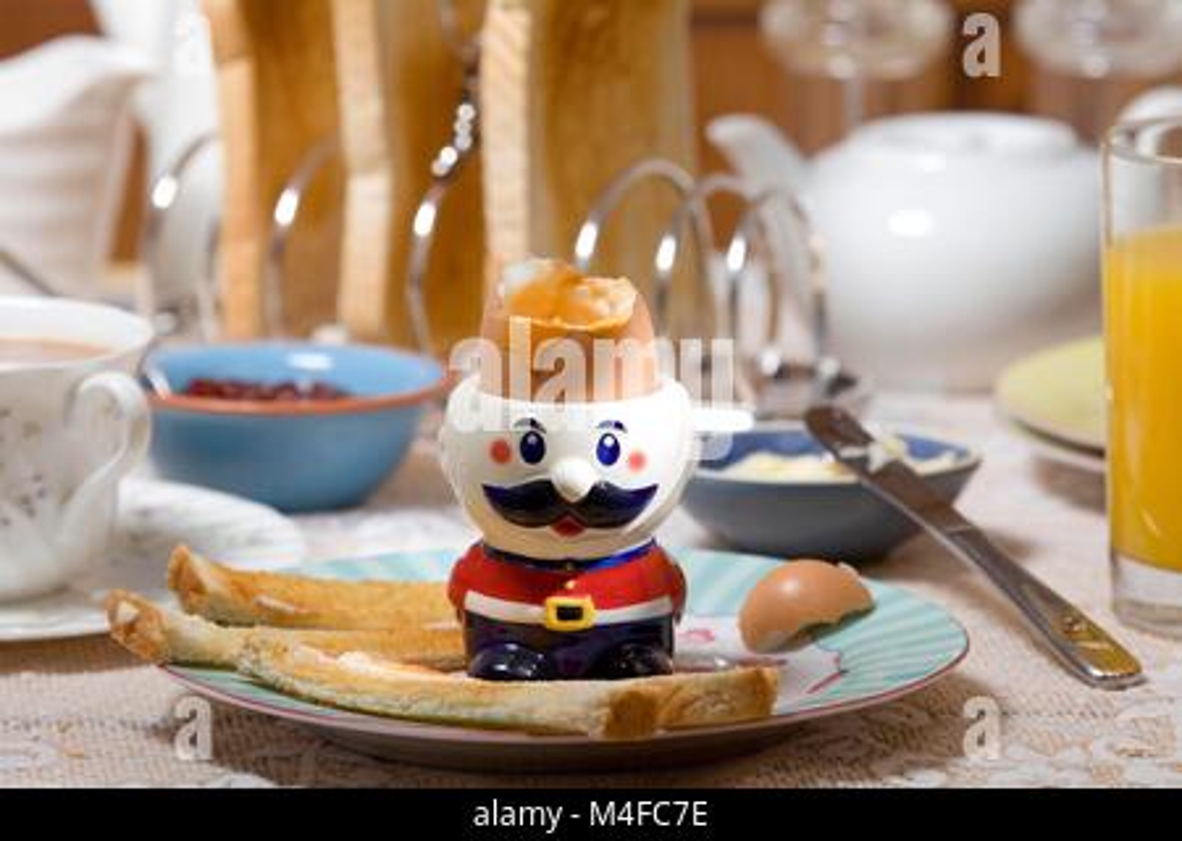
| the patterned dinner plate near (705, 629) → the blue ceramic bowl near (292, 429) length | 0.212 meters |
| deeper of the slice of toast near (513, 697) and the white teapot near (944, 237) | the white teapot |
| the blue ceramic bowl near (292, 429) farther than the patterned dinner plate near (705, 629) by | 0.166 meters |
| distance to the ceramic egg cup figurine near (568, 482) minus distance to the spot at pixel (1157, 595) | -0.140 meters |
